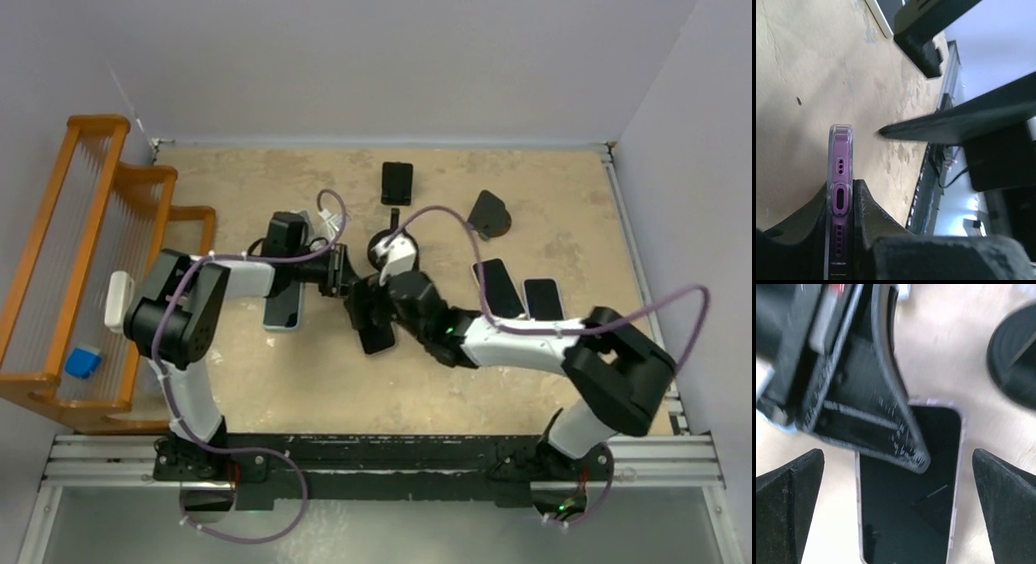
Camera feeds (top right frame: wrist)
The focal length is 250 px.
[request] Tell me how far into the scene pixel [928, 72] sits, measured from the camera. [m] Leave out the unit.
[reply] 0.110
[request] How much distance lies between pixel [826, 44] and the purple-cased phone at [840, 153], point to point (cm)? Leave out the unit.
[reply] 15.8
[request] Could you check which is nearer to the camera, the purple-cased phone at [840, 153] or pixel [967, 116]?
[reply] purple-cased phone at [840, 153]
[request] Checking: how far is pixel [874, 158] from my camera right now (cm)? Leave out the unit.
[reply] 30.5
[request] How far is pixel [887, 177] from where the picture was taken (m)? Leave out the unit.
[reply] 0.338
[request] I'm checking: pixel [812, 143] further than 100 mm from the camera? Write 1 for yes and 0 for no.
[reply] 1
